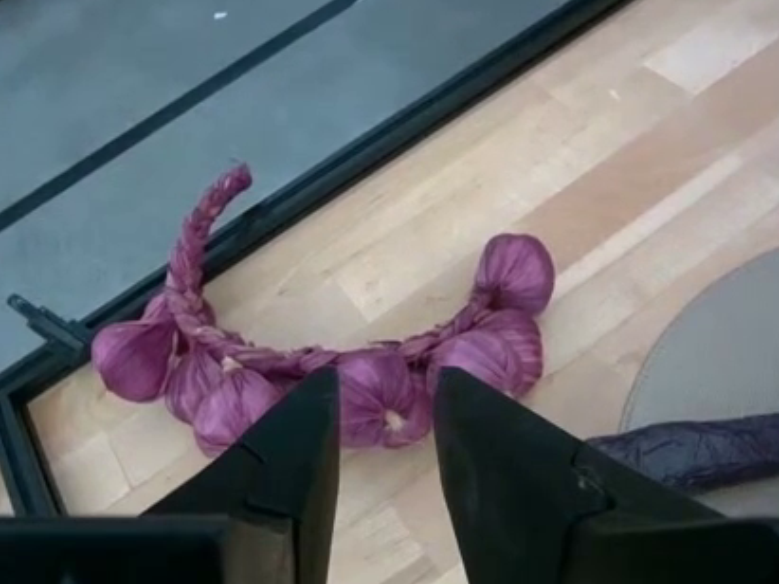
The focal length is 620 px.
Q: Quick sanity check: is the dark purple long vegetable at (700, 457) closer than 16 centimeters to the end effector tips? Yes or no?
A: No
